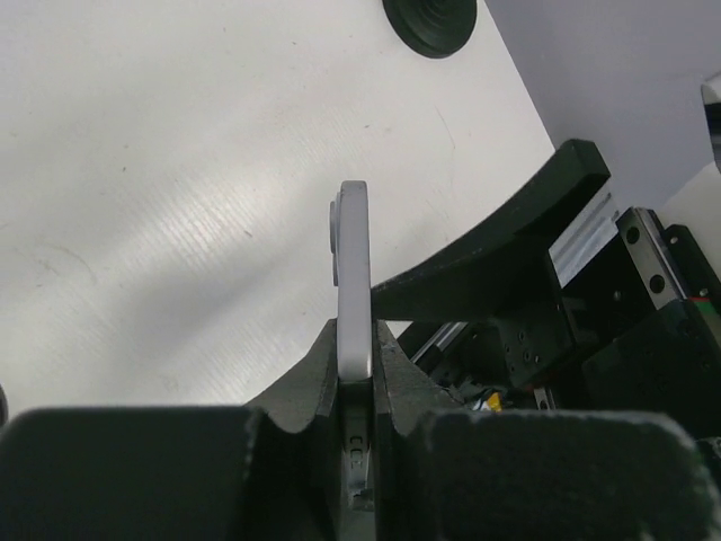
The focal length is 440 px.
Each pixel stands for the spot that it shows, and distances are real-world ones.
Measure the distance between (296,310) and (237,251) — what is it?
0.072m

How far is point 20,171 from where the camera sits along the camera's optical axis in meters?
0.291

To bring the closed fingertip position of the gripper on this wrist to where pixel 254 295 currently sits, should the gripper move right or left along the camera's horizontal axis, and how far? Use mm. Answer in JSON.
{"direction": "left", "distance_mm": 89}

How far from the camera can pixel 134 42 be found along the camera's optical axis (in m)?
0.321

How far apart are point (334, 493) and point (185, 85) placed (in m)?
0.348

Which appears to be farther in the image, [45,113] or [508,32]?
[508,32]

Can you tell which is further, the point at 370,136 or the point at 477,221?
the point at 477,221

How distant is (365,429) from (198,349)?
0.272 m

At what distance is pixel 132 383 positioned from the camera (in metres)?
0.324

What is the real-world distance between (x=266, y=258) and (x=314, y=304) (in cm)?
6.0

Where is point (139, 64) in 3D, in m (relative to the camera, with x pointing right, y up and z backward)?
(-0.165, 0.157, -0.323)

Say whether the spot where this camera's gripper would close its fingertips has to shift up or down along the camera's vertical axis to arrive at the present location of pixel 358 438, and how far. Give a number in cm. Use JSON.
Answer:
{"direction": "down", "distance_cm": 2.3}

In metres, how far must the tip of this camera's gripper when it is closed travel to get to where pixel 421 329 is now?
0.312

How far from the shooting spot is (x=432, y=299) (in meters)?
0.208

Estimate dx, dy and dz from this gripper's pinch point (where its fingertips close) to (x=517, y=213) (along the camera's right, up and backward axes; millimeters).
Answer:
(64, 43, -29)

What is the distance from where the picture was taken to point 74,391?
1.007 ft

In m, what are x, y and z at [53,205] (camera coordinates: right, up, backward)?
(-0.212, 0.049, -0.299)

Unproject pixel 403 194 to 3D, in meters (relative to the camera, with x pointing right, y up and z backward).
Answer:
(0.041, 0.082, -0.438)

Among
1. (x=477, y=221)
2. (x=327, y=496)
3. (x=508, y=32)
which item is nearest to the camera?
(x=327, y=496)

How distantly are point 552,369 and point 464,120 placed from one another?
1.166 feet

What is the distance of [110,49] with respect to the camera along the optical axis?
0.314m

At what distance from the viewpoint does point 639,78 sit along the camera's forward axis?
0.472m

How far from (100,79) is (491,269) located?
0.303m

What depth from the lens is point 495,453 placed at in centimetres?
3.2

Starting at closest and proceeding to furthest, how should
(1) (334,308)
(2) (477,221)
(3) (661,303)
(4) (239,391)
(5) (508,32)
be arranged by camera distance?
(3) (661,303), (4) (239,391), (1) (334,308), (2) (477,221), (5) (508,32)

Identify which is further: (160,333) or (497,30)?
(497,30)

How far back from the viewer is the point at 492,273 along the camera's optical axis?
0.640 feet
